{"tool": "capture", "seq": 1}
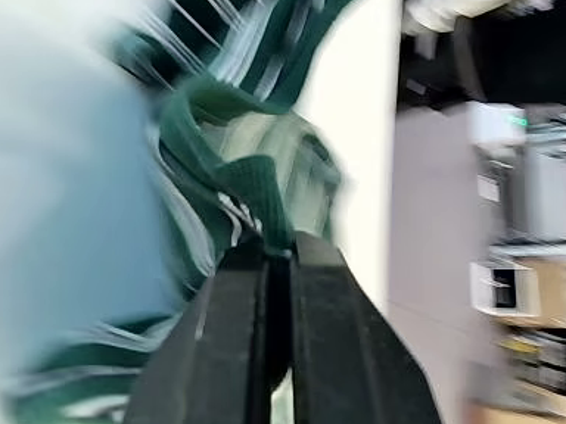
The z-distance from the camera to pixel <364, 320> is 3 in.
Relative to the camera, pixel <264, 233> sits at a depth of 4 in.
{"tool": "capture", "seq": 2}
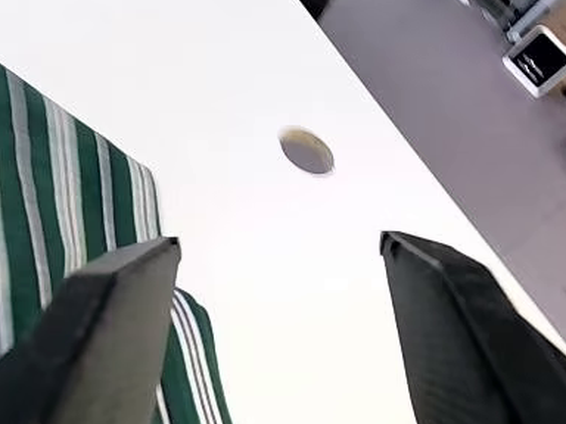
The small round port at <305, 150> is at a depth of 14 in.
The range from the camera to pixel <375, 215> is 14 in.
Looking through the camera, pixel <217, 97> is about 13 in away.
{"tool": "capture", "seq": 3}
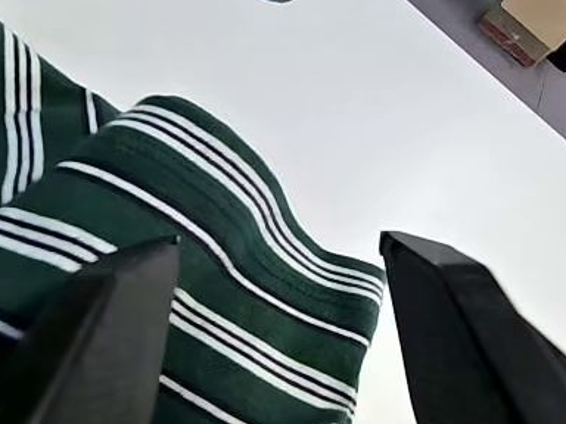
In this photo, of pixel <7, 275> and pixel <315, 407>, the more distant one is pixel <315, 407>.
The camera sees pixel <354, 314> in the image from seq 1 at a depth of 3 in.
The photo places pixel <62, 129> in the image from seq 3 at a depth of 5 in.
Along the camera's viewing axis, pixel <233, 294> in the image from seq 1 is 3 in out.
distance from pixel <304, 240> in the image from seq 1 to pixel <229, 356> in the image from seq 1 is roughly 1 in
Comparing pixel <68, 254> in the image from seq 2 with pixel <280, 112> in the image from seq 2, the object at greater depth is pixel <280, 112> in the image from seq 2.
